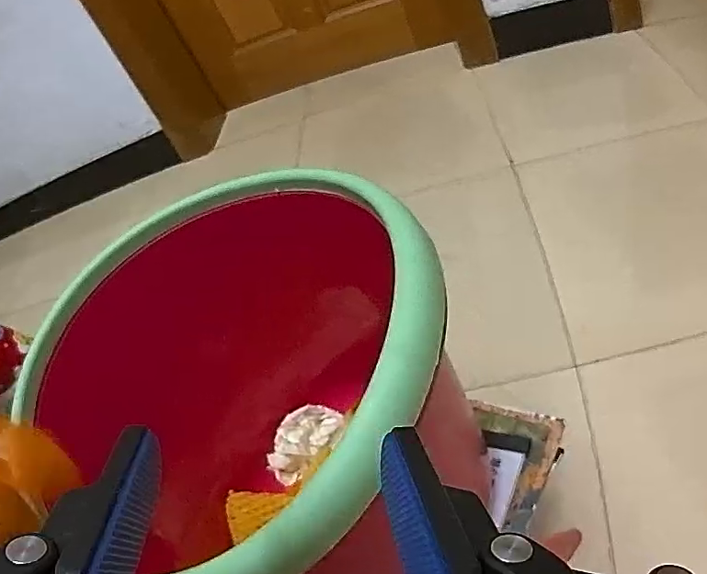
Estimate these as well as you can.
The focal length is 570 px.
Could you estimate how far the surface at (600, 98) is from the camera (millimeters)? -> 1161
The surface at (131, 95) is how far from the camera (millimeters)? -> 1515
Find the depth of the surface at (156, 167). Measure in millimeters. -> 1685
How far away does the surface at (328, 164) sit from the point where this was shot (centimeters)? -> 135.6
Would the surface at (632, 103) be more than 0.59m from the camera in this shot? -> Yes.
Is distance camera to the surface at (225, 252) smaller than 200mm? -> No.
